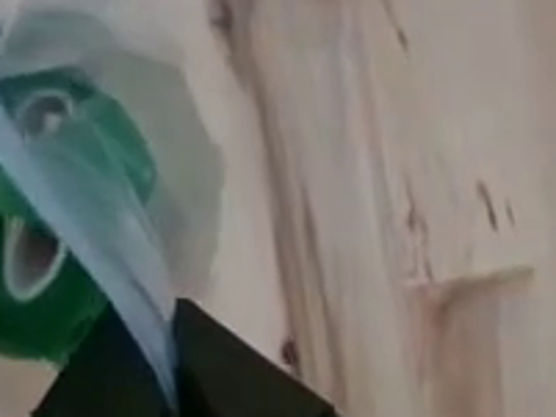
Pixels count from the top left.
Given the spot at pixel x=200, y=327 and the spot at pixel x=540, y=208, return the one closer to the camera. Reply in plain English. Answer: It's the spot at pixel x=200, y=327.
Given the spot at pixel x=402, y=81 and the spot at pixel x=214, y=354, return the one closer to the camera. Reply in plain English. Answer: It's the spot at pixel x=214, y=354.
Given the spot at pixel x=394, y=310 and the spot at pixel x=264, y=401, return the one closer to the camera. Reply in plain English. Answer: It's the spot at pixel x=264, y=401.
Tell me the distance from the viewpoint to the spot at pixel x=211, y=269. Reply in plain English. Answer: Estimated at 28.0 centimeters.
